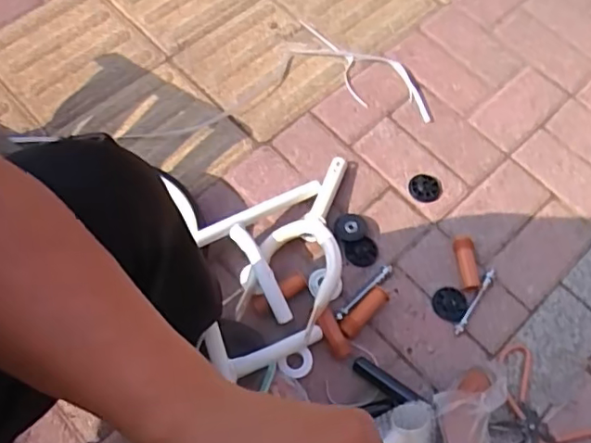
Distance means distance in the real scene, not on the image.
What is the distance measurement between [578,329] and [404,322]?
0.265m

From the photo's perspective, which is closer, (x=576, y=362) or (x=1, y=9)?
(x=576, y=362)

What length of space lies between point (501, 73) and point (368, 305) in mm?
511

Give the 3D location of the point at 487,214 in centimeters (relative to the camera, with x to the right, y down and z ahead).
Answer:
(31.1, -1.1, 93.3)

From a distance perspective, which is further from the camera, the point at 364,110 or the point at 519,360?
the point at 364,110

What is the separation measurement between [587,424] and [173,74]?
2.758 ft

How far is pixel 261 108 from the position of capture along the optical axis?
3.220 feet

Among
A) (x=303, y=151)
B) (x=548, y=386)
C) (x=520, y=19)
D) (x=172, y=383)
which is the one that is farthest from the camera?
(x=520, y=19)

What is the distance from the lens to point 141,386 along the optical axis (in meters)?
0.263

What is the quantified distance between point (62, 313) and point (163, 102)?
74.6cm

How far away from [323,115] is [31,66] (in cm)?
49.9

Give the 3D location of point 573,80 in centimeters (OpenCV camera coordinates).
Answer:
(50.5, -25.7, 104.7)

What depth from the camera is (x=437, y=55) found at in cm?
105.0

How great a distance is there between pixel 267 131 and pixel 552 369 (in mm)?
574

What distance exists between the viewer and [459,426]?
0.713 metres

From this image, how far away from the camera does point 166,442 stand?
0.255m

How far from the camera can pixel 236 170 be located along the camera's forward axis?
0.933m

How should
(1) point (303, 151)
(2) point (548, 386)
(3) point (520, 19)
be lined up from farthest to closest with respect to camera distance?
(3) point (520, 19)
(1) point (303, 151)
(2) point (548, 386)

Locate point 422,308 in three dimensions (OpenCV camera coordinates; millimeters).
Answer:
(191, 131, 869)

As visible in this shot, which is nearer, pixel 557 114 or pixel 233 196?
pixel 233 196

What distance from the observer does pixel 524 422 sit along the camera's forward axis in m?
0.809

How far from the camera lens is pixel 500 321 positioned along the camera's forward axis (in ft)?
2.843

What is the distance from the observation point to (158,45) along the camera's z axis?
39.96 inches
